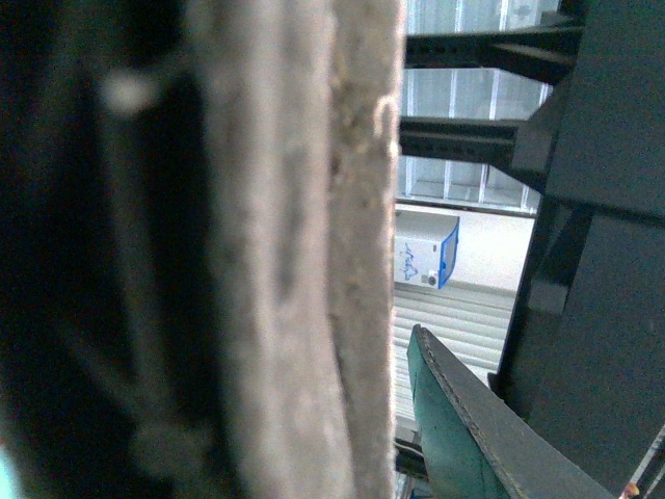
Operator: The spot at pixel (78, 86) — depth? [inches] Reply in plain English.
Robot: Approximately 2.7 inches.
Operator: What's the range from the camera to the spot at pixel (515, 442)? [inches] Reply in plain English.
Robot: The camera is 2.5 inches from the spot at pixel (515, 442).
Operator: Find the depth of the spot at pixel (488, 472). [inches] Reply in plain English.
Robot: About 2.4 inches from the camera.
Operator: Not the pixel distance, the real one: how far is the spot at pixel (488, 472) from the spot at pixel (515, 442)? [inches] Reply in plain English.
Robot: Approximately 0.3 inches.
